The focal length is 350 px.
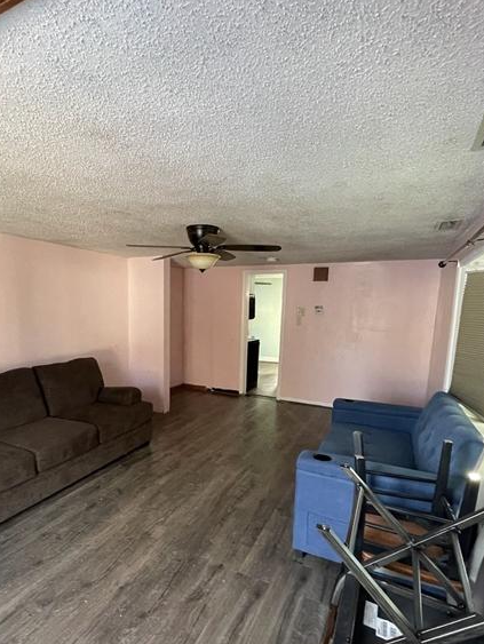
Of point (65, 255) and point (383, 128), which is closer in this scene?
point (383, 128)

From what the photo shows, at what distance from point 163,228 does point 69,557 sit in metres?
2.50

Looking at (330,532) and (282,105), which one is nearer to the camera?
(330,532)

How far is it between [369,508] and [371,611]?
34.9 inches

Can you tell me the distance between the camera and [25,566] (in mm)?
1807

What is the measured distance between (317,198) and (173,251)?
2.30 meters

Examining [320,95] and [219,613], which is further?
[219,613]

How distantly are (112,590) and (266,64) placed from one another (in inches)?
93.6

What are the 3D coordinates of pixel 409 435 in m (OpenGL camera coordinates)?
(1.46, -1.03, -3.19)

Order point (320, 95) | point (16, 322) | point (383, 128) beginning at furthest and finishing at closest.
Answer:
point (16, 322)
point (383, 128)
point (320, 95)

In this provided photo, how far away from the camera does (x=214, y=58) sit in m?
1.01

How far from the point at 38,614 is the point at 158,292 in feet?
12.2

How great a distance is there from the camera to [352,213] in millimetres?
2627

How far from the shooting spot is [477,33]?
96 cm

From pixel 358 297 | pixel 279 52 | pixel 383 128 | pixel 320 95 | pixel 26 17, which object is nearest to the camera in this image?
pixel 26 17

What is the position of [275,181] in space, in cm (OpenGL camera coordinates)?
(16, 72, -195)

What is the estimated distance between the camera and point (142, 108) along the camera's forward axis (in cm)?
122

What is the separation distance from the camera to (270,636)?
153 centimetres

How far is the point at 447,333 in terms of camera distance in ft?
12.3

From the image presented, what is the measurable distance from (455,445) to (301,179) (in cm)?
166

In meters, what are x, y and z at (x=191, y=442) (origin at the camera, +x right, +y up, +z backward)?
(-0.60, -1.40, -3.87)

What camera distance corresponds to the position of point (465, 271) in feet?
11.0

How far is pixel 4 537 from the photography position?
6.69ft
